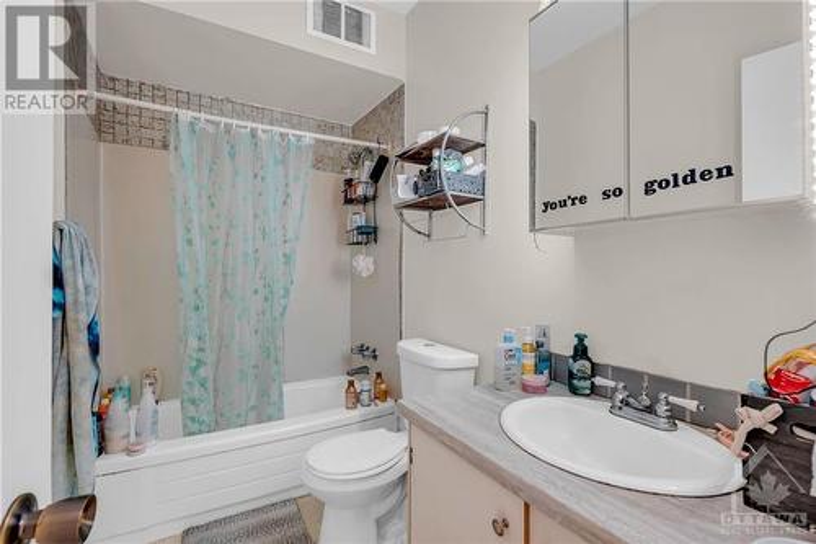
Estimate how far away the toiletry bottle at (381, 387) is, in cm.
212.9
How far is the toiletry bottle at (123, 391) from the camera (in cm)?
171.2
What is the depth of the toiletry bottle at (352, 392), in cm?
205.1
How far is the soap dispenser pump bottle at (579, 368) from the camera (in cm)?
115.4
